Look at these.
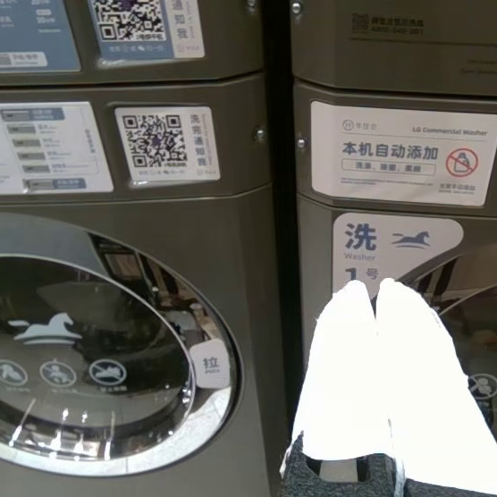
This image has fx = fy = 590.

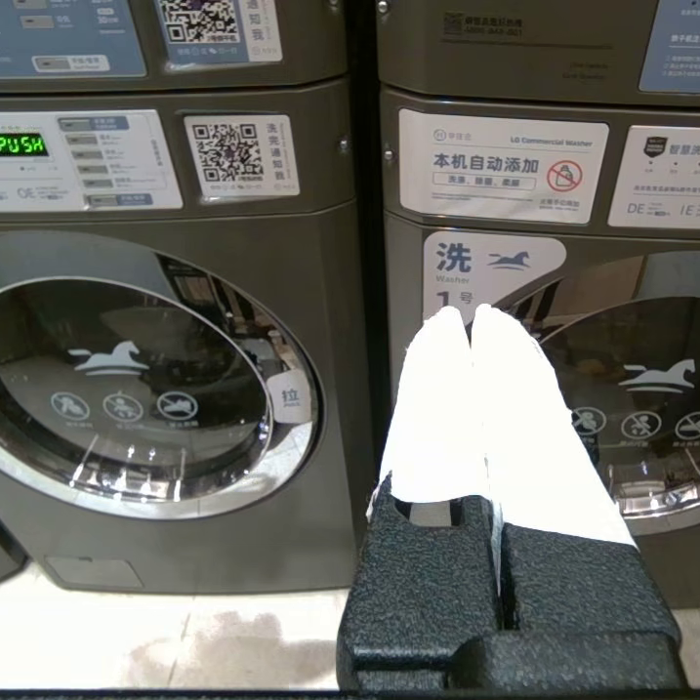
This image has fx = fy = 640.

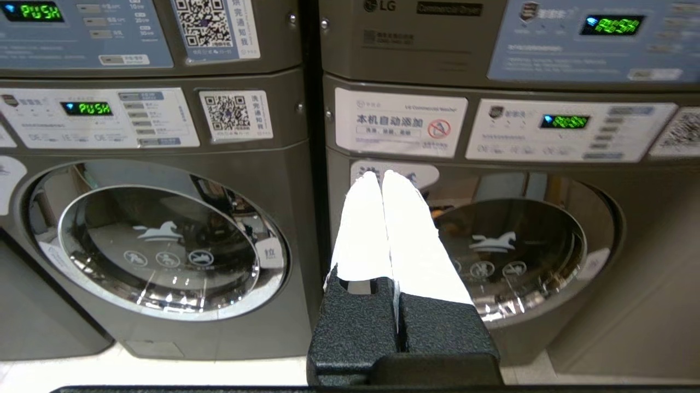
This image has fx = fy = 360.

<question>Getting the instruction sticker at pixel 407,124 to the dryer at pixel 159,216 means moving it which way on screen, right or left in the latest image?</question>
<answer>left</answer>
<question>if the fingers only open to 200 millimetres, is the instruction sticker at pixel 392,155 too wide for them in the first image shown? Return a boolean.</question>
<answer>false</answer>
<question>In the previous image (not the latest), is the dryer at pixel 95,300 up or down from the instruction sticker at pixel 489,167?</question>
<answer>down</answer>
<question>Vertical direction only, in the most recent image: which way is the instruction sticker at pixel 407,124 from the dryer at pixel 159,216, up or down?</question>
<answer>up</answer>
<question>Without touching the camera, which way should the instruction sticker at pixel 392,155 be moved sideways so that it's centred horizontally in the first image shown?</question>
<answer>left</answer>
